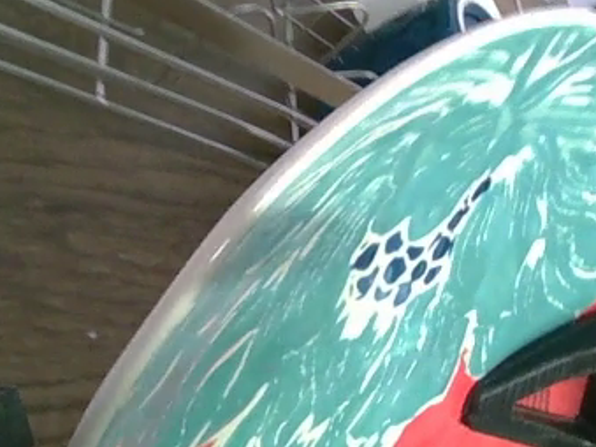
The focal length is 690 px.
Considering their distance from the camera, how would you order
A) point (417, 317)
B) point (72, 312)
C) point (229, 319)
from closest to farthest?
point (229, 319) < point (417, 317) < point (72, 312)

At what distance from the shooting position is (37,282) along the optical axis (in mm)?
260

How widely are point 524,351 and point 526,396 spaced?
15mm

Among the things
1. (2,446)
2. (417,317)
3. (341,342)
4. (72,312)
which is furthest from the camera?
(72,312)

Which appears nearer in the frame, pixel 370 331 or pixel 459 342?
pixel 370 331

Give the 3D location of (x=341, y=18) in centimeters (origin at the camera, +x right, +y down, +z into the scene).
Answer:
(3.1, -14.4, 47.5)

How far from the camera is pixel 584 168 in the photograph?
0.630ft

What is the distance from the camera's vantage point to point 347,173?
121 millimetres

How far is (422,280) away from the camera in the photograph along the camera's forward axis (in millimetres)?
175

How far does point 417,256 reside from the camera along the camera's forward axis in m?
0.17

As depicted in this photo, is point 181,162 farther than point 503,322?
Yes

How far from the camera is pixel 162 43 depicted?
346 millimetres

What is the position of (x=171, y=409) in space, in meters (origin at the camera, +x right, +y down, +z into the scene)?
(-0.022, 0.032, 0.124)

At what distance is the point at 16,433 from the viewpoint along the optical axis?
0.316 ft

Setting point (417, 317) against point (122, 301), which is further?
point (122, 301)

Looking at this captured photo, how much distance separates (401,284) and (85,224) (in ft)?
0.52

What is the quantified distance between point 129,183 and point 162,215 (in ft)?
0.07

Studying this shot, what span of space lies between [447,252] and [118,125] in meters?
0.18

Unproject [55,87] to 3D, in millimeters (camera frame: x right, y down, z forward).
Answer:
(-101, -57, 291)

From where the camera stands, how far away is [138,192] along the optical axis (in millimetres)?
305

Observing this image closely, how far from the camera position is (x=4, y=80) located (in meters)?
0.28

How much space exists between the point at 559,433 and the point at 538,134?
12.1cm

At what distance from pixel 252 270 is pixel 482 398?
0.13 m
